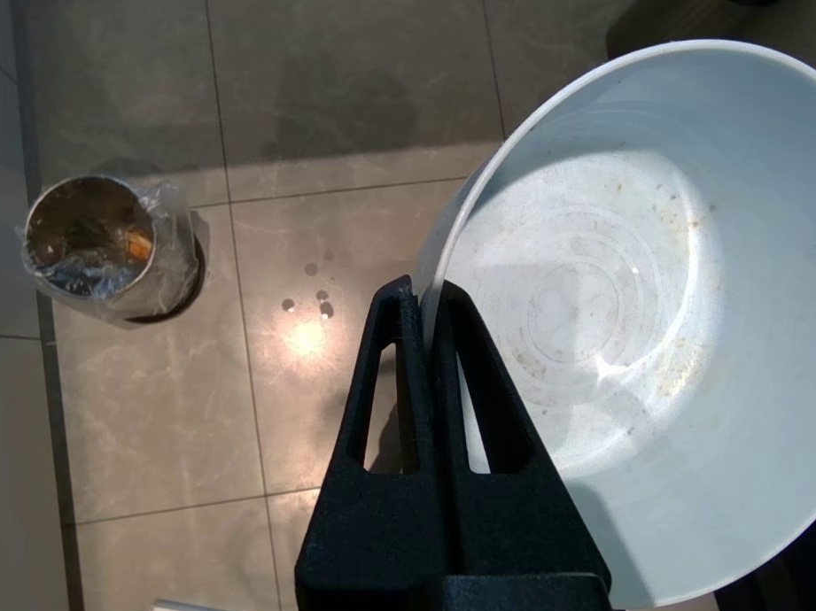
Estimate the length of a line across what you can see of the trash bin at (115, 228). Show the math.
Actual size ≈ 21.2 cm
Edges: (102, 317), (123, 181)
Size in the image = √((123 - 102)² + (317 - 181)²) = 138 px
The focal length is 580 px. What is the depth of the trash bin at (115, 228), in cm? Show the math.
Distance from the camera = focal length × actual size / size in the image = 580 × 21.2 / 138 = 89.1 cm
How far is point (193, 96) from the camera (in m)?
1.167
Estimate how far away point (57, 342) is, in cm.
112.1
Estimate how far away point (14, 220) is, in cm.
98.5
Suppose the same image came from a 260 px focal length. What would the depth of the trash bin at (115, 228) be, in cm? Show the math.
Distance from the camera = focal length × actual size / size in the image = 260 × 21.2 / 138 = 39.9 cm
